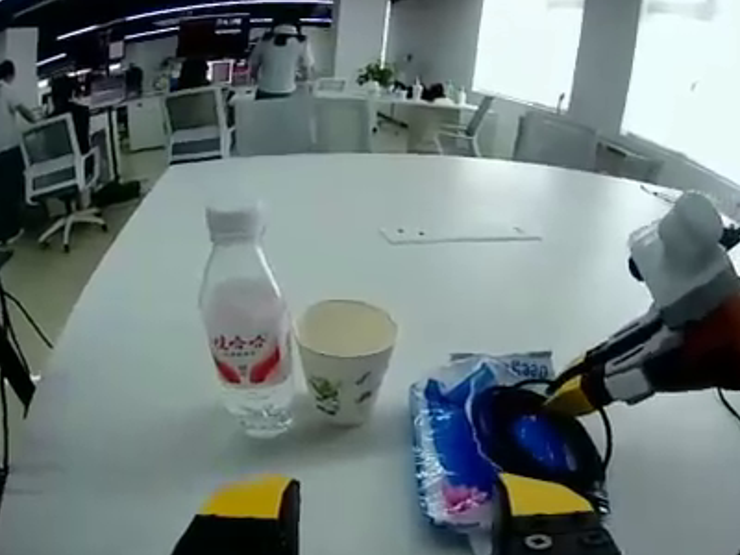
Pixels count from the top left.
- the spot at pixel (681, 134) distance from viewpoint: 190.4 cm
- viewer distance to the spot at pixel (337, 12): 478.5 cm
- the spot at pixel (387, 481) camera range: 24.8 cm
- viewer distance to the spot at pixel (415, 8): 530.5 cm
- measured depth of the spot at pixel (224, 415): 28.9 cm
- the spot at pixel (655, 324) range from camera: 23.5 cm
